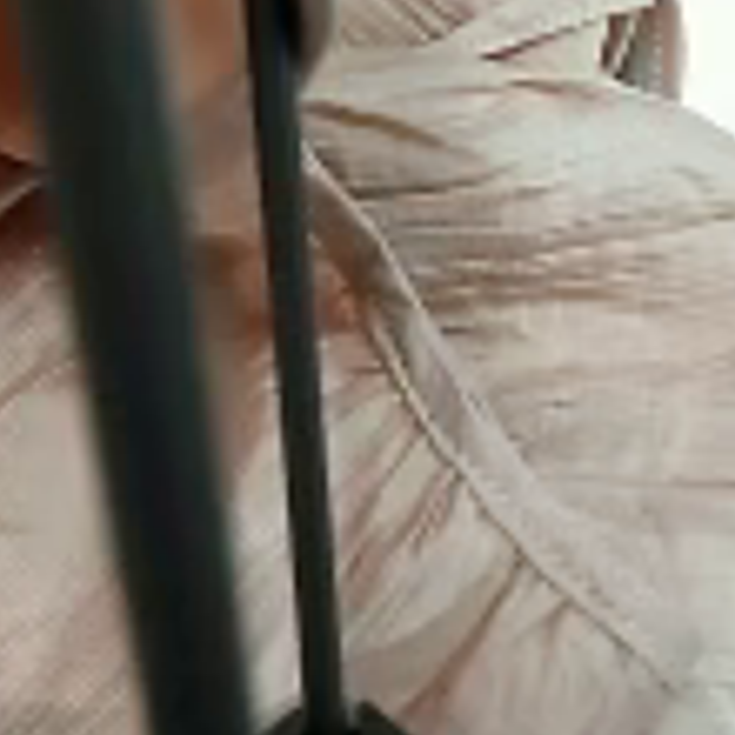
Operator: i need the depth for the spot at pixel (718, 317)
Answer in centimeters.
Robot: Approx. 28.6 cm
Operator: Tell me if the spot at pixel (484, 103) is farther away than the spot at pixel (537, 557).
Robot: Yes
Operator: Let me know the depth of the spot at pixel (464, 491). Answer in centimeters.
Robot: Approx. 23.4 cm
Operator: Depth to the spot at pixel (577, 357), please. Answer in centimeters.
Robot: Approx. 27.2 cm
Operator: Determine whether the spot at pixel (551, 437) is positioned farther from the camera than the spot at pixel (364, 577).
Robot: Yes
